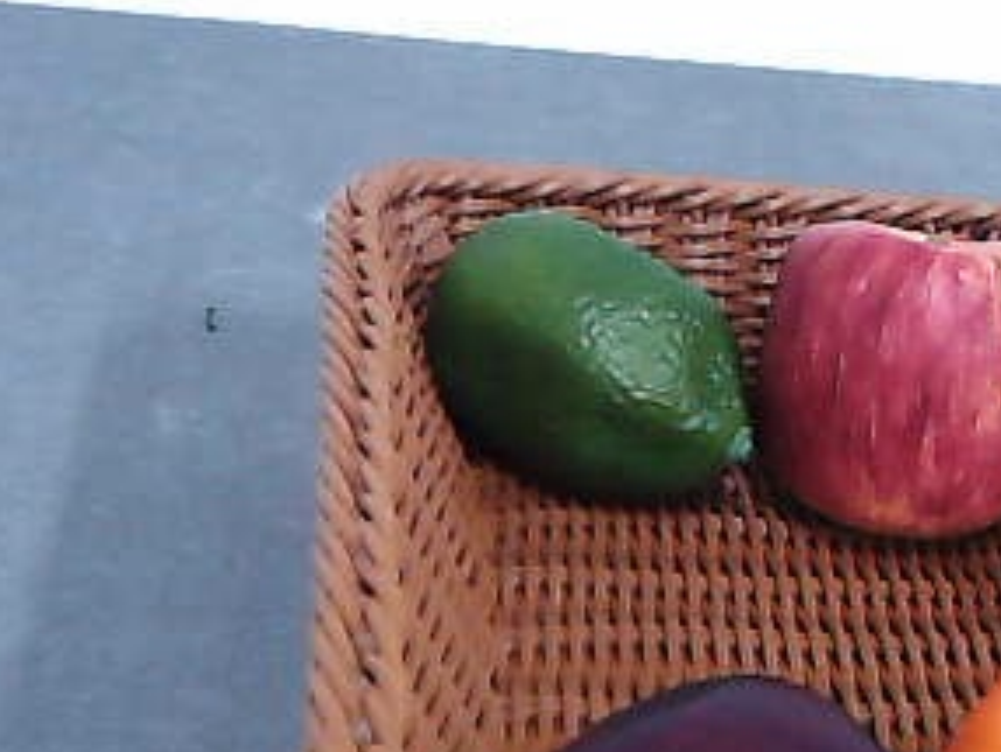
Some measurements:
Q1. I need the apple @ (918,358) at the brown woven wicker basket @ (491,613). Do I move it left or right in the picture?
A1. Left.

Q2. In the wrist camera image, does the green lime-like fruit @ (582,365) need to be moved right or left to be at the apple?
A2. Right.

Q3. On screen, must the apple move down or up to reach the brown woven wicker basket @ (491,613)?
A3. Down.

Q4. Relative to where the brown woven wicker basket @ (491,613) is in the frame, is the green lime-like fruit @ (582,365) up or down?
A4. Up.

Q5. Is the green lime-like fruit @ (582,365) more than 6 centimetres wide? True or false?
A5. True.

